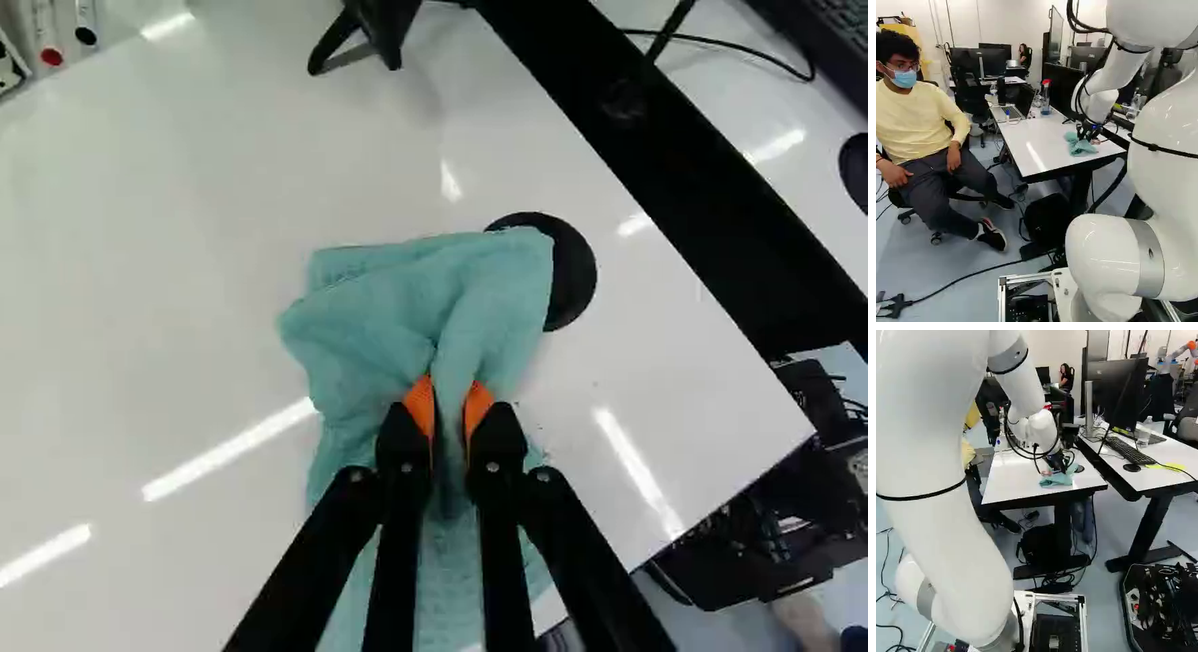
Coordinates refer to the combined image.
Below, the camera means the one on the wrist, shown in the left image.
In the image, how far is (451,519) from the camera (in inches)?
6.11

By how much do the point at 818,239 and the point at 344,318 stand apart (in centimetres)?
32.8

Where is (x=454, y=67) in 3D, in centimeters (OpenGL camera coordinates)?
(0.7, 22.1, -26.3)

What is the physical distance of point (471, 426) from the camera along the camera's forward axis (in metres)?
0.138

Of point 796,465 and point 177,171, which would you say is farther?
point 796,465

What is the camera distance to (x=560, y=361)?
21.0 centimetres

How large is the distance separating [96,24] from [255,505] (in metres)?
0.458

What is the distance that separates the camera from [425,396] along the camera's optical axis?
148 millimetres

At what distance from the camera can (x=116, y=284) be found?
224 millimetres

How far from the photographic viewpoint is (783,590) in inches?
27.48

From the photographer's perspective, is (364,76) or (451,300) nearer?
(451,300)

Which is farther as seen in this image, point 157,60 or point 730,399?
point 157,60

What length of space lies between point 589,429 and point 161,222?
33.1 centimetres

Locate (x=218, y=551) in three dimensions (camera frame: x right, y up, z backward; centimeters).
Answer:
(-13.3, -12.5, -18.7)

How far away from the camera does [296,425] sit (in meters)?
0.202

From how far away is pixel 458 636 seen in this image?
165mm

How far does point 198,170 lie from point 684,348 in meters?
0.370
